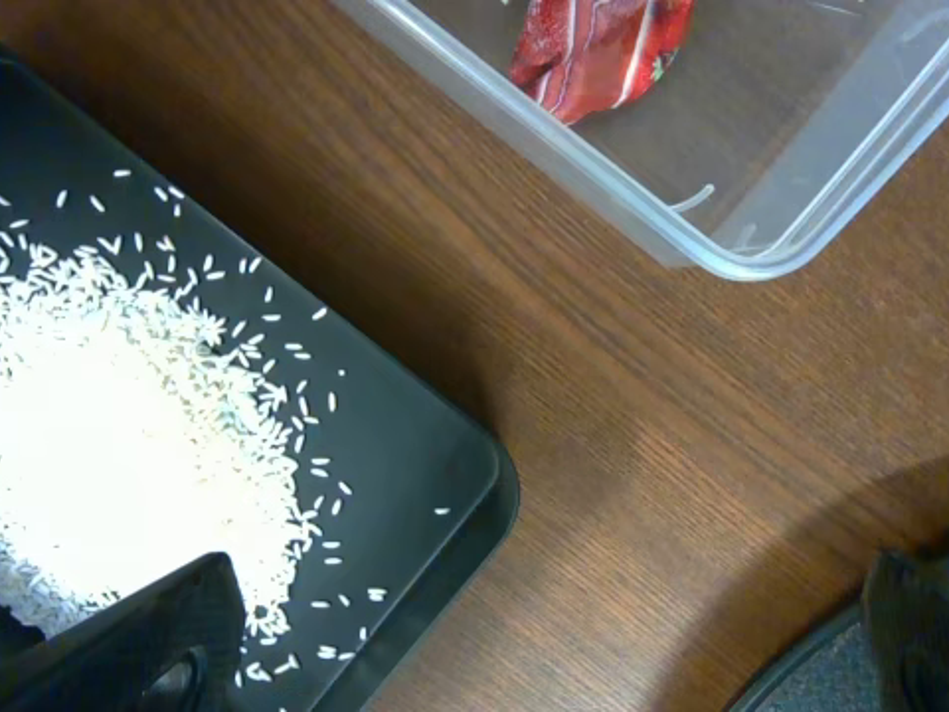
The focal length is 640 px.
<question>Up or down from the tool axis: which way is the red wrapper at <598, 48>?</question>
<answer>It's up.</answer>
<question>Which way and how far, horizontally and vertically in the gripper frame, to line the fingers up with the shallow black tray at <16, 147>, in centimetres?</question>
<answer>Move 20.1 cm left and 3.9 cm up.</answer>
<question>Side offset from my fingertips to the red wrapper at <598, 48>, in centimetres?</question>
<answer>Looks like 1.4 cm right.</answer>
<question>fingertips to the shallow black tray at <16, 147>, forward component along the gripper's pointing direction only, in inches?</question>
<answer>6.9 in.</answer>
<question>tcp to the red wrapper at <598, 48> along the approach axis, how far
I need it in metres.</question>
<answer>0.169 m along the approach axis.</answer>
